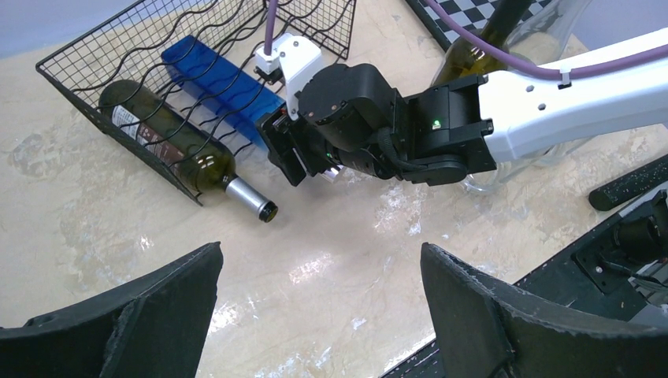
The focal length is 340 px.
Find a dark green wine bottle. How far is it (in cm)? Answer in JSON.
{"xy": [205, 171], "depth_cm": 44.0}
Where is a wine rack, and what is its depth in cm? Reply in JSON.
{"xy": [121, 43], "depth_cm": 58.0}
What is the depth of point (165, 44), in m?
0.584
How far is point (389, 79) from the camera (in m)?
0.615
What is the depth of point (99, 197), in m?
0.478
